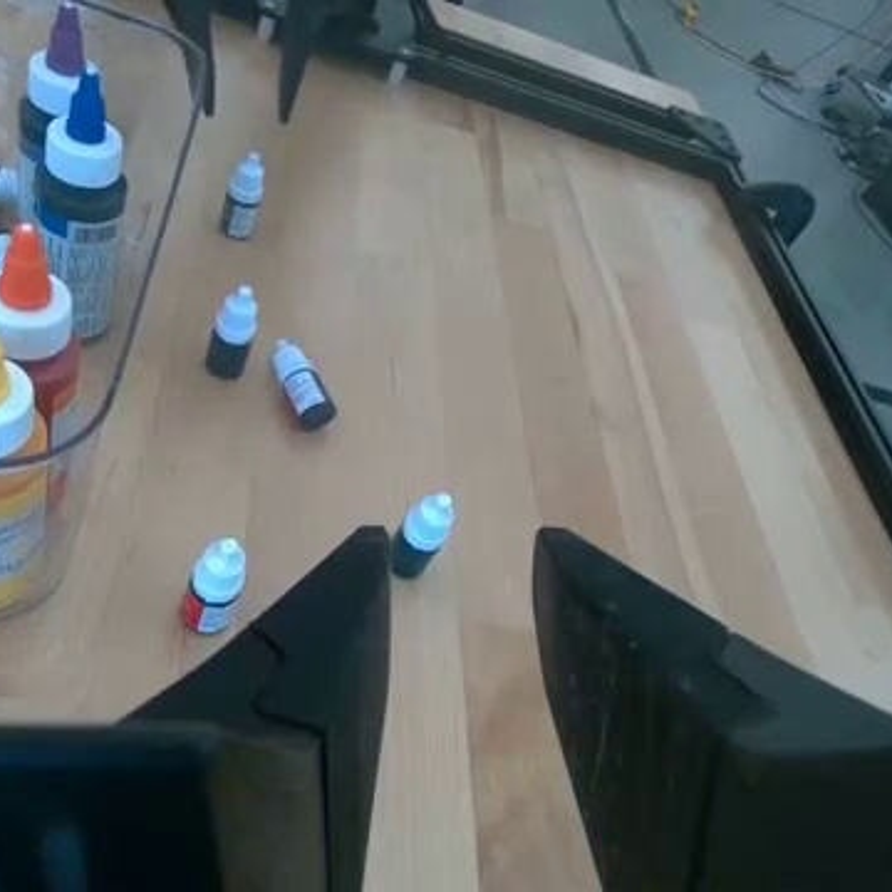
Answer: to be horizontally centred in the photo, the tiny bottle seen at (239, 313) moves right.
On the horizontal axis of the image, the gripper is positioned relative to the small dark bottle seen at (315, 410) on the right.
